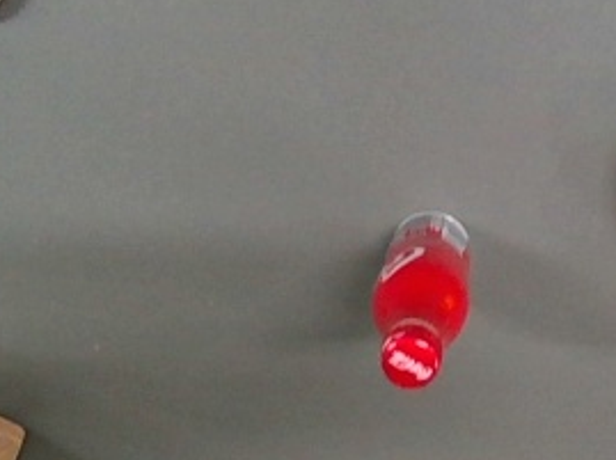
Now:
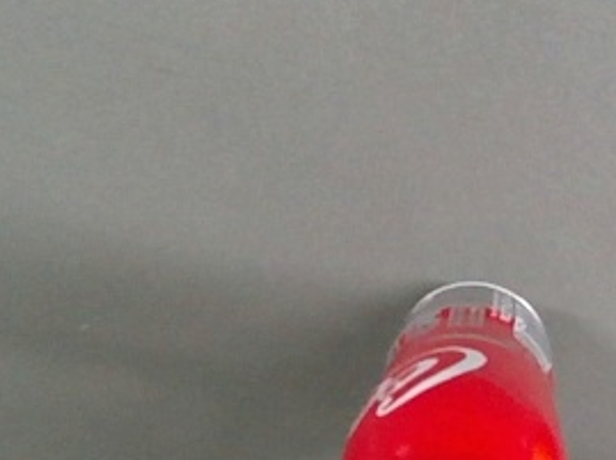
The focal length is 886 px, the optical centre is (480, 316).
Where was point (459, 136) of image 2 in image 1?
[398, 151]
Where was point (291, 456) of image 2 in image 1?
[345, 350]
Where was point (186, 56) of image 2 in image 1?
[235, 139]
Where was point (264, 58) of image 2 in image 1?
[279, 131]
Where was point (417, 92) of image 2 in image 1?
[369, 132]
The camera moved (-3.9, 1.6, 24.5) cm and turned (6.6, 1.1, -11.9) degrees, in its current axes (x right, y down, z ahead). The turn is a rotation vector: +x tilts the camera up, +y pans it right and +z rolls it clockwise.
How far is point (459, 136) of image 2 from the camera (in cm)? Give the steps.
In image 1: (398, 151)
Lens distortion: small
Corrected for the turn = (398, 151) rotated by (-6.6, -1.1, 11.9) degrees = (407, 239)
Parallax in y = 239 − 136 = 103 px
Pixels from centre = 239 − 316 = -77 px
Depth = (focal length × move down − pixels from centre × move ahead) ÷ parallax = (886 × 1.6 − (-77) × 24.5) ÷ 103 = (1417.6 − (-1886.5)) ÷ 103 = 3304.1 ÷ 103 = 32.1 cm
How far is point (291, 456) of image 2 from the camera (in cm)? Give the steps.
In image 1: (345, 350)
Lens distortion: small
Corrected for the turn = (345, 350) rotated by (-6.6, -1.1, 11.9) degrees = (311, 422)
Parallax in y = 422 − 456 = -34 px
Pixels from centre = 422 − 316 = 106 px
Depth = (focal length × move down − pixels from centre × move ahead) ÷ parallax = (886 × 1.6 − 106 × 24.5) ÷ (-34) = (1417.6 − 2597) ÷ (-34) = -1179.4 ÷ (-34) = 34.7 cm
